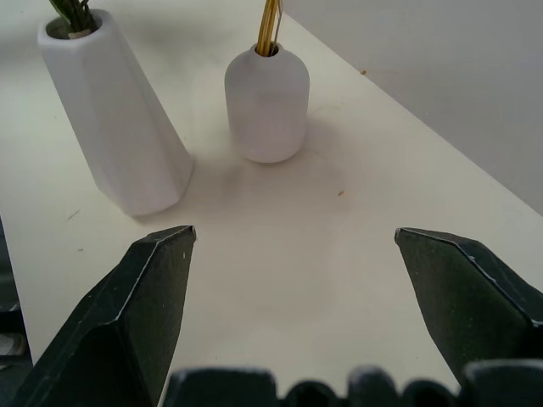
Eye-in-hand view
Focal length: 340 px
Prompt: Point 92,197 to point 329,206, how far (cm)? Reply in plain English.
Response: 19.3 centimetres

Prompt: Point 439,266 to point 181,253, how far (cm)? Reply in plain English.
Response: 6.6 centimetres

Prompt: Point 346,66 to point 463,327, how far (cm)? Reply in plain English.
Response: 37.7 centimetres

